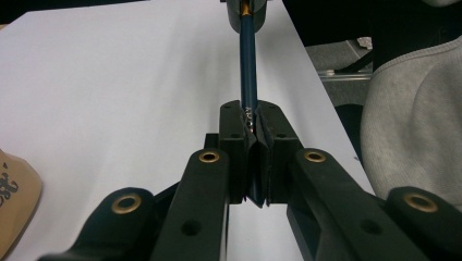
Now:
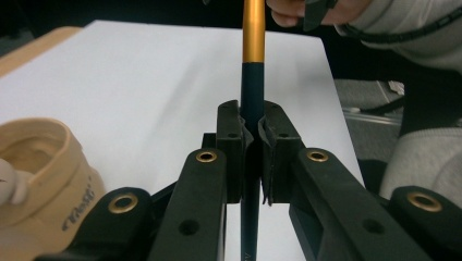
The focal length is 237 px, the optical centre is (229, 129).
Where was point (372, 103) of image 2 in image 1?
[344, 63]
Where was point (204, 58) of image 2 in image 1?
[152, 29]
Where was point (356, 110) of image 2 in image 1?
[331, 72]
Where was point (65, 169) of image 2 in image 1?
out of view
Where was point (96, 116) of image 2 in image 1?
[30, 107]
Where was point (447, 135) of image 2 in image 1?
[418, 56]
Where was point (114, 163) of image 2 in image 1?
[54, 151]
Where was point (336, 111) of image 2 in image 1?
[300, 54]
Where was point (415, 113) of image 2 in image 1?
[384, 47]
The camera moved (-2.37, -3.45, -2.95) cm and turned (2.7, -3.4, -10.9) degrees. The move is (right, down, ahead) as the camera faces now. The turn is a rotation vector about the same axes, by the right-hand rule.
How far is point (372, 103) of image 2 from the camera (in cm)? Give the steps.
In image 1: (344, 63)
Lens distortion: small
Corrected for the turn = (344, 63) rotated by (-2.7, 3.4, 10.9) degrees = (370, 98)
Parallax in y = 98 - 103 = -5 px, too small to triangulate
Depth by eye: about 144.2 cm
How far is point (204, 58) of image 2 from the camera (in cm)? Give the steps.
In image 1: (152, 29)
Lens distortion: small
Corrected for the turn = (152, 29) rotated by (-2.7, 3.4, 10.9) degrees = (187, 32)
Parallax in y = 32 - 58 = -26 px
Pixels from centre = 32 - 129 = -97 px
Depth = (focal length * move down - pixels from centre * move ahead) / parallax = (237 * (-3.45) - (-97) * (-2.95)) / (-26) = (-817.65 - 286.15) / (-26) = -1103.8 / (-26) = 42.5 cm
